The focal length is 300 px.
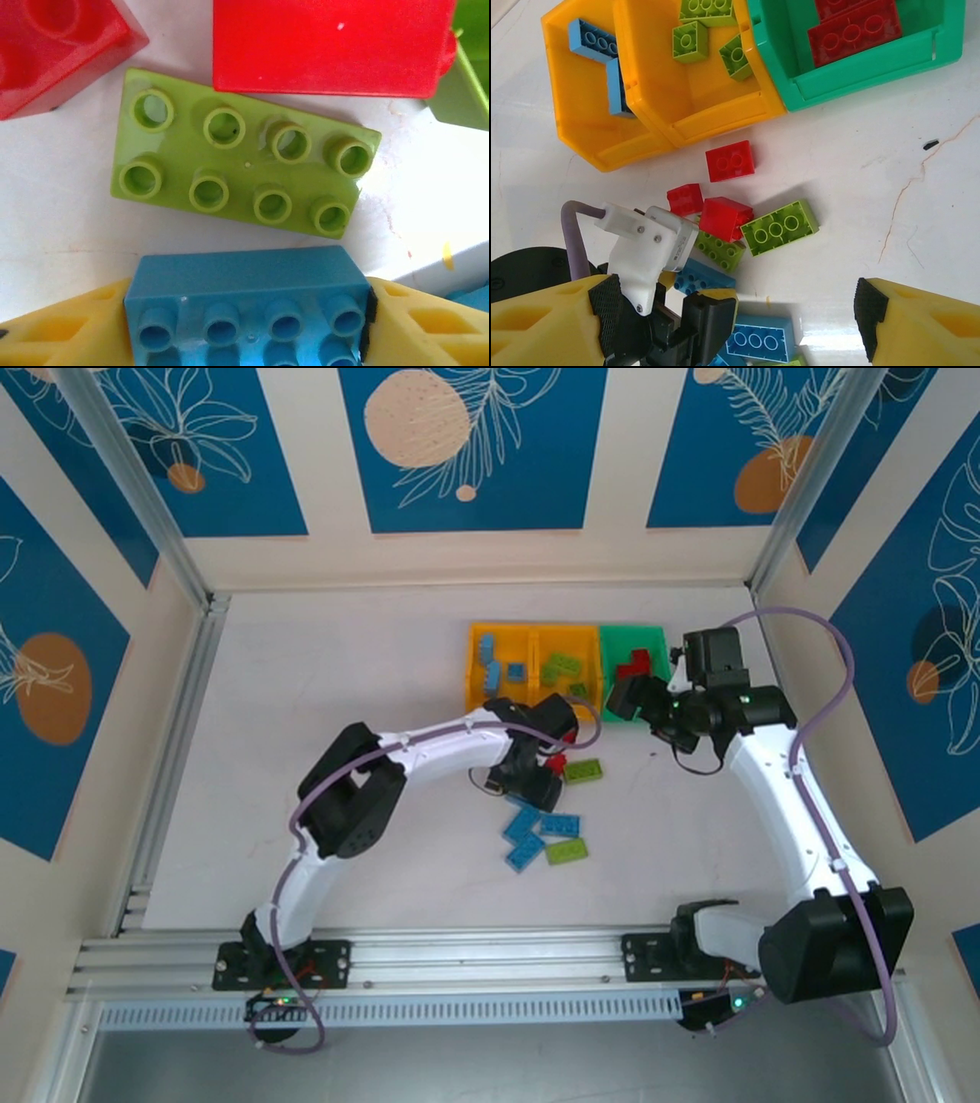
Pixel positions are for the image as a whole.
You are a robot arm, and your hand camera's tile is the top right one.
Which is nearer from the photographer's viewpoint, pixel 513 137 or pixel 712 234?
pixel 712 234

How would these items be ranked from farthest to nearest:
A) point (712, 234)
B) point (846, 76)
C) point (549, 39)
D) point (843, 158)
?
point (549, 39)
point (712, 234)
point (843, 158)
point (846, 76)

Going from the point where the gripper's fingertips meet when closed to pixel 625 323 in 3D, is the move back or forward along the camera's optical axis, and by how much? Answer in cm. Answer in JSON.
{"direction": "forward", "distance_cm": 11.8}

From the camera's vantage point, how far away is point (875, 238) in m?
0.248

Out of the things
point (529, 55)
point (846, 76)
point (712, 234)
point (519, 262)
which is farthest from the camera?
point (529, 55)

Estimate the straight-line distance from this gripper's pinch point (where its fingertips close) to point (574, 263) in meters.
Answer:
0.104

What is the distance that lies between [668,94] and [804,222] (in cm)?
17.9

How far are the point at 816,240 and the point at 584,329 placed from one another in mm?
229

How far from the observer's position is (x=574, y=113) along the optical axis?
0.338 m

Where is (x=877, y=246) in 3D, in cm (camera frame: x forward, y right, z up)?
(24.8, 11.9, -5.3)

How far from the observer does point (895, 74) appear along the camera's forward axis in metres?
0.211

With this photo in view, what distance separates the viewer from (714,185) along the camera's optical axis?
1.060 feet

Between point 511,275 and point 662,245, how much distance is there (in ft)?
0.290

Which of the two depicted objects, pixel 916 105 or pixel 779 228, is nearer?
pixel 916 105

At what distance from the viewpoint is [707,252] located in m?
0.316

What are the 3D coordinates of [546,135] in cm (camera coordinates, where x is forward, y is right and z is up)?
(47.1, -29.6, 7.6)

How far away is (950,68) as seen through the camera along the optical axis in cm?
22.0

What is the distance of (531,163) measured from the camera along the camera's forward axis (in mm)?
497

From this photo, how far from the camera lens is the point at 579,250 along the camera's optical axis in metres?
0.161

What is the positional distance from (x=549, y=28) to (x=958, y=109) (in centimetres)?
40.5

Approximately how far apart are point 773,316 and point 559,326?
0.262 metres

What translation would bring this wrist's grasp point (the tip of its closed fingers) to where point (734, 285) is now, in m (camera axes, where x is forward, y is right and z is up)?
(0.219, 0.000, -0.073)

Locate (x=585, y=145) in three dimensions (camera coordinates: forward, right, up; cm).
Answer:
(34.3, -17.1, 4.4)

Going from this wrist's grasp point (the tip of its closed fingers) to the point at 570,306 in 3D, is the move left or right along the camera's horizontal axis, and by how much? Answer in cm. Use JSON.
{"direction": "left", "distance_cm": 3.9}

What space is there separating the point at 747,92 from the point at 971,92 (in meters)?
0.180

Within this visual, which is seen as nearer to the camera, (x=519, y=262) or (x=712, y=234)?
(x=519, y=262)

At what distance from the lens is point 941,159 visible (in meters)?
0.225
